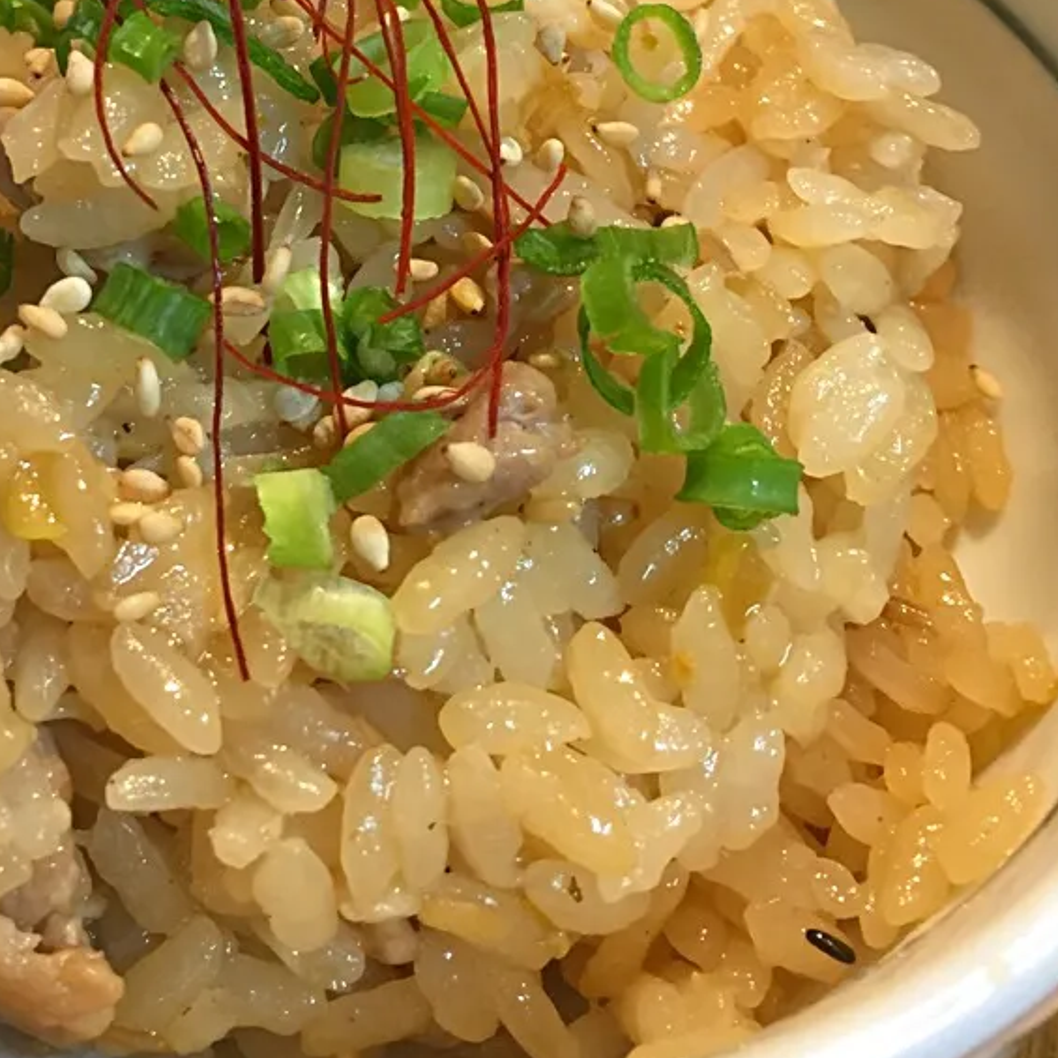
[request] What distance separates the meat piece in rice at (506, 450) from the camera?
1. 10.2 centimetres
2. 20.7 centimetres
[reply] 2
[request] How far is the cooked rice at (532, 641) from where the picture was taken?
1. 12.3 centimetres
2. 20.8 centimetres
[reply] 2
